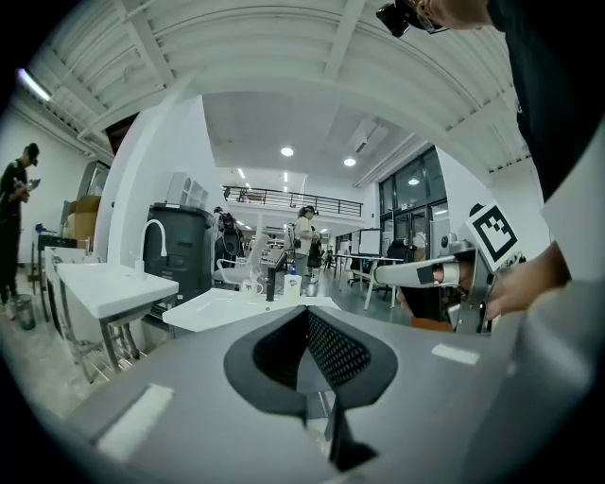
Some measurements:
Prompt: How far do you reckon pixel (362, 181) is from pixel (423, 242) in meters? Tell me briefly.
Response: Around 3.92 metres, point to point.

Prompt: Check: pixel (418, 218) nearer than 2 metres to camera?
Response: no

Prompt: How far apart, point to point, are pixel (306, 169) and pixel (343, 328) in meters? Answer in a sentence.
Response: The distance is about 7.52 metres.

